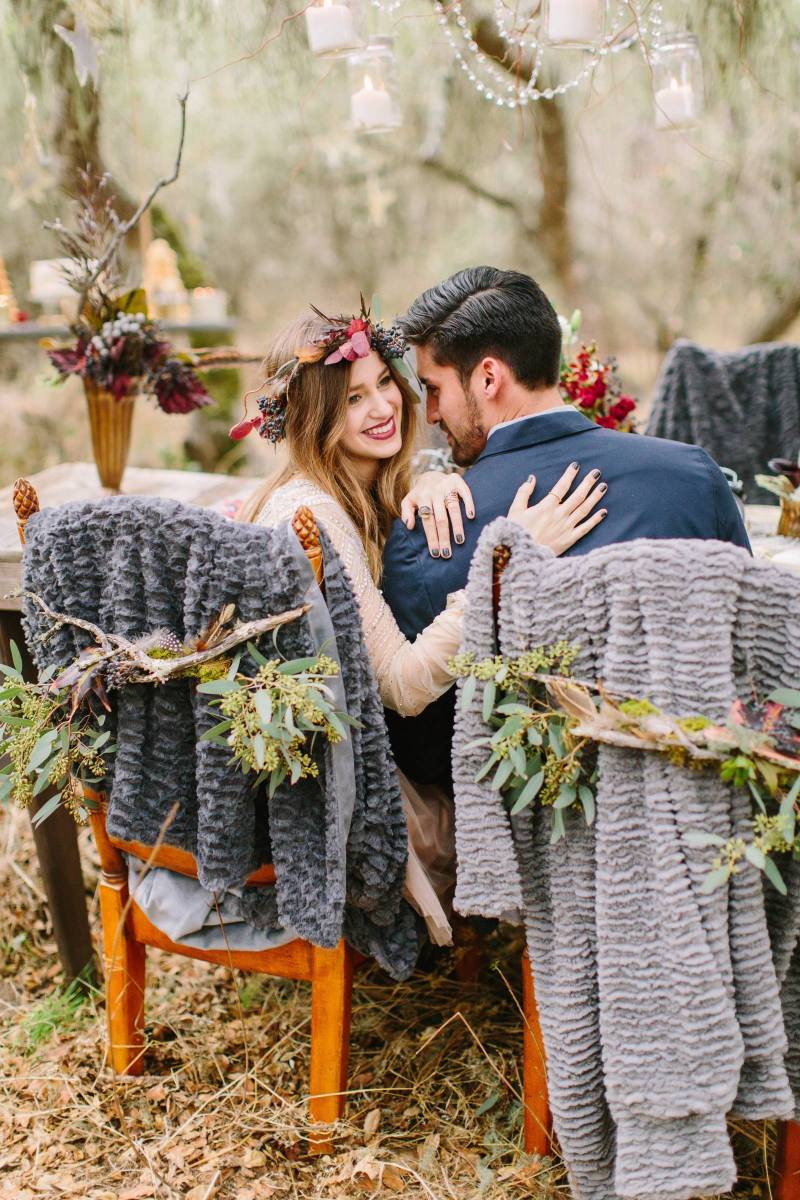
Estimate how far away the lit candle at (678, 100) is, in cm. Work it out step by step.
Opposite edges: (673, 78), (673, 128)
Actual size ≈ 13.9 cm
Size in pixels = 128 − 78 = 50 px
Focal length ≈ 980 px
Distance = focal length × actual size / size in pixels = 980 × 13.9 / 50 = 272.4 cm
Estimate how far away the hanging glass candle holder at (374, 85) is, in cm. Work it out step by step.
Opposite edges: (370, 39), (382, 133)
Actual size ≈ 27.5 cm
Size in pixels = √((382 − 370)² + (133 − 39)²) = 95 px
Distance = focal length × actual size / size in pixels = 980 × 27.5 / 95 = 283.7 cm
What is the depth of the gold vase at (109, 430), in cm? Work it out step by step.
Opposite edges: (100, 387), (114, 493)
Actual size ≈ 25.4 cm
Size in pixels = √((114 − 100)² + (493 − 387)²) = 107 px
Distance = focal length × actual size / size in pixels = 980 × 25.4 / 107 = 232.6 cm
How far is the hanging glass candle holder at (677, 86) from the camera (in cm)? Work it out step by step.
Opposite edges: (672, 33), (679, 127)
Actual size ≈ 26.2 cm
Size in pixels = √((679 − 672)² + (127 − 33)²) = 94 px
Distance = focal length × actual size / size in pixels = 980 × 26.2 / 94 = 273.1 cm
